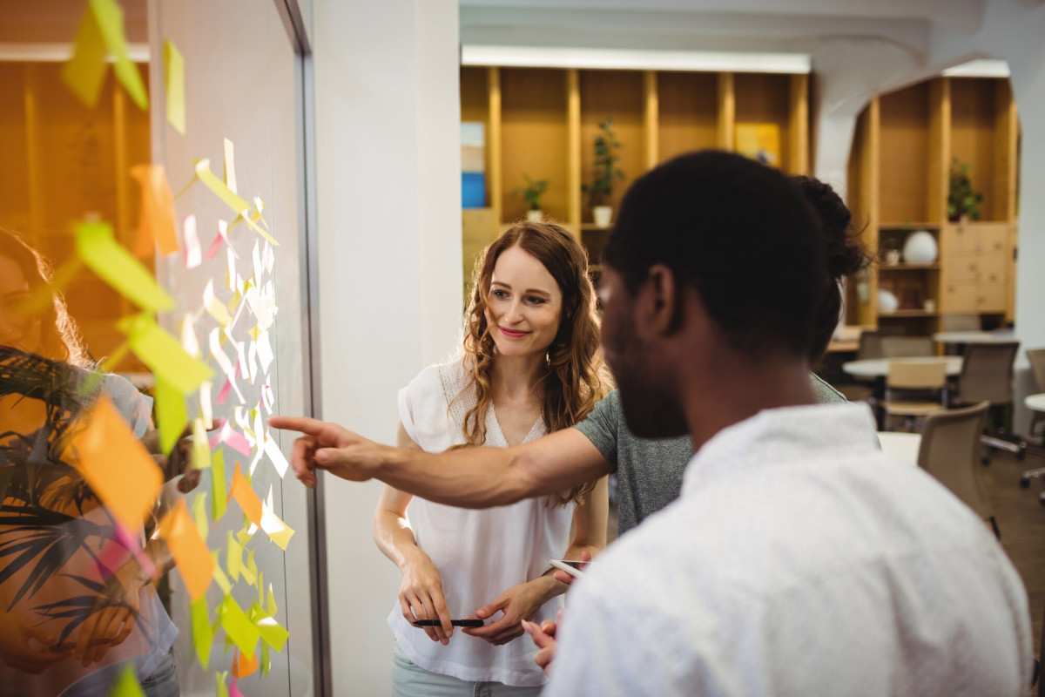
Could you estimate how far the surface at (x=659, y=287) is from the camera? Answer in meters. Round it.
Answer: Roughly 0.75 meters.
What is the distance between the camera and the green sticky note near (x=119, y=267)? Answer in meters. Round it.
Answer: Roughly 0.64 meters from the viewpoint.
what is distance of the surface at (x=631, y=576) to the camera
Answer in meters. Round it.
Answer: Looks like 0.66 meters.
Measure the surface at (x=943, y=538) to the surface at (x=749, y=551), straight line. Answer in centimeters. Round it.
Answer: roughly 15 centimeters
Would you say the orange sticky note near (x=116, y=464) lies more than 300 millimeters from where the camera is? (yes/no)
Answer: Yes.
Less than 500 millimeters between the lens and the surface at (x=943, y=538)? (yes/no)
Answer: No.
